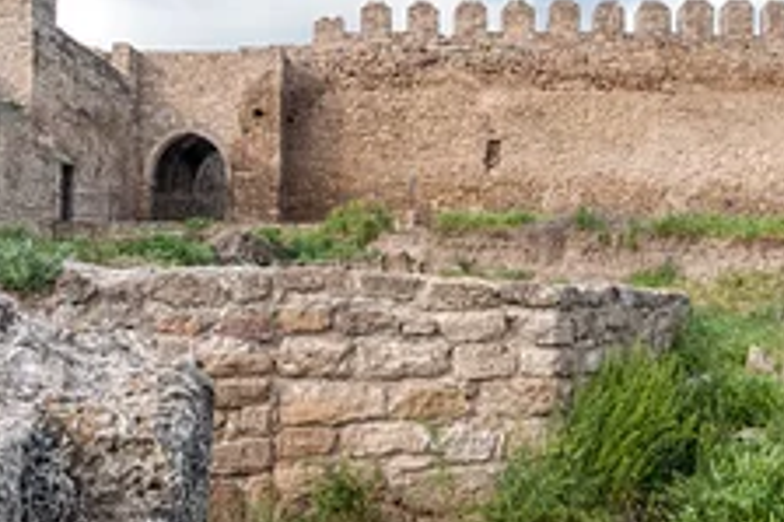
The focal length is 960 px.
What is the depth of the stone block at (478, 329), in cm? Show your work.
Endpoints: (439, 328), (508, 327)
Physical size: about 30.6 cm
Size in the image = sqrt((508 - 439)^2 + (328 - 327)^2) = 69 px
Distance = focal length * physical size / size in the image = 960 * 30.6 / 69 = 425.7 cm
